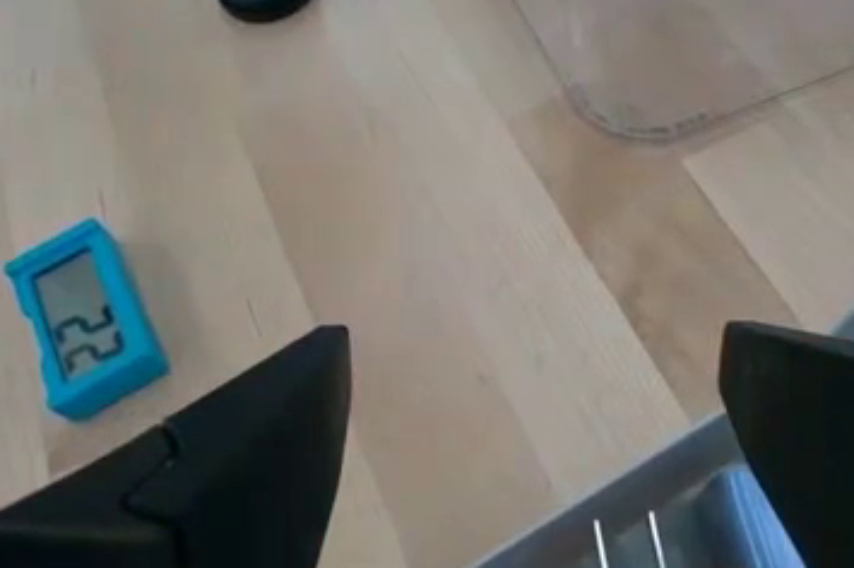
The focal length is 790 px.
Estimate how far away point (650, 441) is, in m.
0.235
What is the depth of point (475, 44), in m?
0.320
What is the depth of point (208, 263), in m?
0.282
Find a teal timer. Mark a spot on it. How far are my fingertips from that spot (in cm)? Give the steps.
Where the fingertips would meet: pixel (549, 359), depth: about 10.9 cm
Teal timer: pixel (78, 294), depth: about 26.7 cm
Ahead = object depth - fingertip depth = 26.7 - 10.9 = 15.8 cm
Right of the fingertips: about -14.6 cm
Down from the fingertips: about 0.5 cm
Straight-line distance = sqrt(ahead^2 + right^2 + down^2) = sqrt(15.8^2 + (-14.6)^2 + 0.5^2) = 21.5 cm
